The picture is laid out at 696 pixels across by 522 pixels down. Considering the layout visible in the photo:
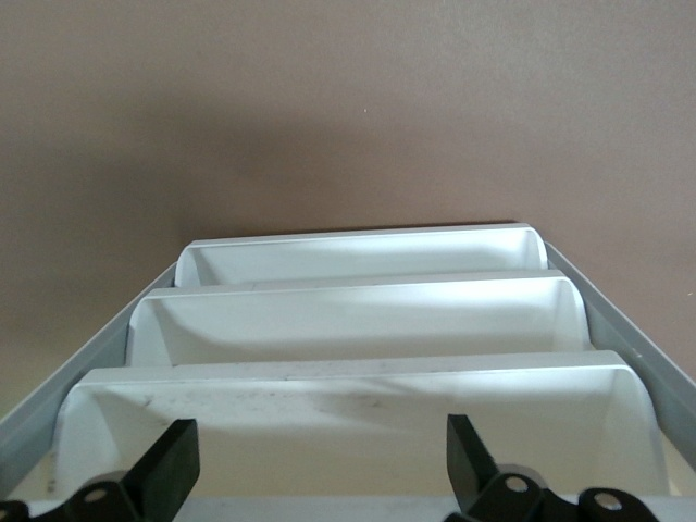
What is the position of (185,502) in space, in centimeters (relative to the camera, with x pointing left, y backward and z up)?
(5.4, -13.5, -7.7)

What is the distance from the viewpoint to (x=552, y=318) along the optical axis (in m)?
0.238

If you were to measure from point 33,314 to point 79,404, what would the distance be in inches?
9.29

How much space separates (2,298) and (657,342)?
0.554 metres

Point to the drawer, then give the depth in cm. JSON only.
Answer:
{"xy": [348, 418], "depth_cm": 19.0}

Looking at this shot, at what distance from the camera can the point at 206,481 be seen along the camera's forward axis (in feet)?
0.672

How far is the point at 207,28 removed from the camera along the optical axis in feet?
0.868

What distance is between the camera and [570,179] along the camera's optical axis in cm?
29.5

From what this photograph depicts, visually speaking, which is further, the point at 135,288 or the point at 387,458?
the point at 135,288

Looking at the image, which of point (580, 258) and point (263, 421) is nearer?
point (263, 421)

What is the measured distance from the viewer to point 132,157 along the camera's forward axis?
0.990 ft

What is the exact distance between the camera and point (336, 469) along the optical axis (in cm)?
19.9

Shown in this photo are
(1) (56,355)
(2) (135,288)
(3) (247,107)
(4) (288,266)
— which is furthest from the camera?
(1) (56,355)

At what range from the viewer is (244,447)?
19.8 centimetres

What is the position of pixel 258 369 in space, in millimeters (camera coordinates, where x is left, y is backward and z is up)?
(43, -193, -47)

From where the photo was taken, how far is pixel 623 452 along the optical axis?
0.588ft

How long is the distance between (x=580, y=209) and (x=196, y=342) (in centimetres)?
27.9

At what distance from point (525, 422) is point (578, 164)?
0.627 ft
